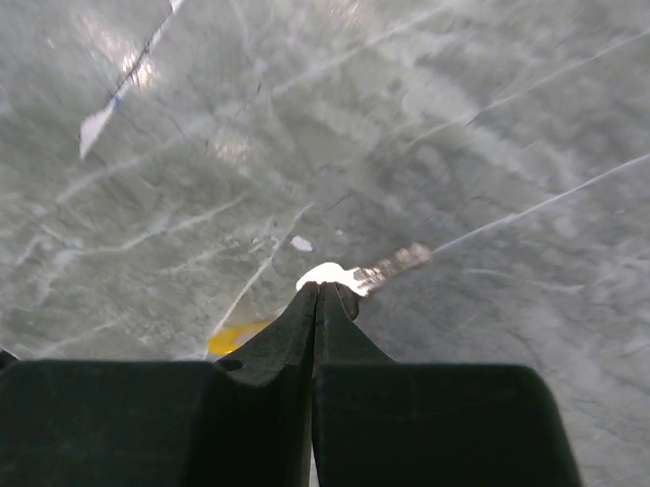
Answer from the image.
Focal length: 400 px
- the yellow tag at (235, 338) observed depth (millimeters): 171
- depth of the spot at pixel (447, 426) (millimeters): 31
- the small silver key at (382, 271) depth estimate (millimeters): 157
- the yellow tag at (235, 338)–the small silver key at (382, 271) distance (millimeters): 70
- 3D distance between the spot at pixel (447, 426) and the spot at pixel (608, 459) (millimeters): 207
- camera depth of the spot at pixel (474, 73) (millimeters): 132
